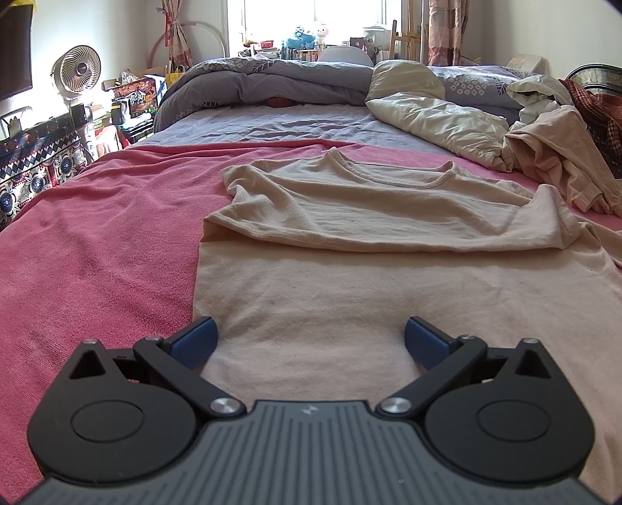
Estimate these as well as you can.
- Is pixel (362, 25) further away from the camera than the beige T-shirt located at (369, 248)? True or false?
= True.
- camera to the pink blanket located at (97, 248) longer than camera to pixel (249, 24)? True or false?
= False.
- Say the depth of pixel (348, 242). [millimeters] Leave out the unit.
= 194
- Depth to pixel (159, 368), please. [millimeters] Leave out the unit.
= 71
